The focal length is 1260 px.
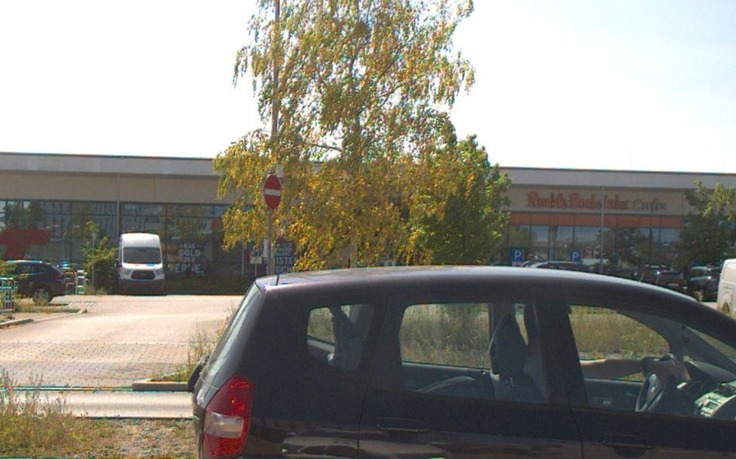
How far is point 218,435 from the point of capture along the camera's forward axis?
5.00 meters

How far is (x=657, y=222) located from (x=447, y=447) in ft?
230

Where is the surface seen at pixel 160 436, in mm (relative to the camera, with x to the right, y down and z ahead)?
(-835, 794, 4986)

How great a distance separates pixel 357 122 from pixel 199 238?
4662cm

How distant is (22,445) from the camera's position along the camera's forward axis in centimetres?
900

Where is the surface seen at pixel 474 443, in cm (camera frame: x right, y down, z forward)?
(43, 82, 507)

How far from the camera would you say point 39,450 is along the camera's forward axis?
883 centimetres

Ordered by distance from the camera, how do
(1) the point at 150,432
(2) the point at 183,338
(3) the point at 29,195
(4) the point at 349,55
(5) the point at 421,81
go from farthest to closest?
(3) the point at 29,195, (5) the point at 421,81, (4) the point at 349,55, (2) the point at 183,338, (1) the point at 150,432

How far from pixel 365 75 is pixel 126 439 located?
68.5ft

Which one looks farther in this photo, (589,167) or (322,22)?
(589,167)

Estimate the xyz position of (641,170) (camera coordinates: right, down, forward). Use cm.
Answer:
(1453, -294, 6819)

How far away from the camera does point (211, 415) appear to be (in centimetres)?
498

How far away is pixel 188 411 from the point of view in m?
5.03

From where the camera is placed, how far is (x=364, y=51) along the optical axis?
76.6ft

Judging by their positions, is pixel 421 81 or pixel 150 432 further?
pixel 421 81

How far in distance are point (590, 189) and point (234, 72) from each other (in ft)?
167

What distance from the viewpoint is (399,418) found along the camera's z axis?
5052mm

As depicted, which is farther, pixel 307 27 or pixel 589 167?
pixel 589 167

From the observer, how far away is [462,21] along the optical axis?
23.8 metres

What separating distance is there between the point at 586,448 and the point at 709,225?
6433 centimetres

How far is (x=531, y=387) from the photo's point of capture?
21.1 feet

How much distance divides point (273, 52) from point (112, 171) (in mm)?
40146

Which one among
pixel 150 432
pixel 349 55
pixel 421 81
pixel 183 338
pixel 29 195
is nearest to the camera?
pixel 150 432
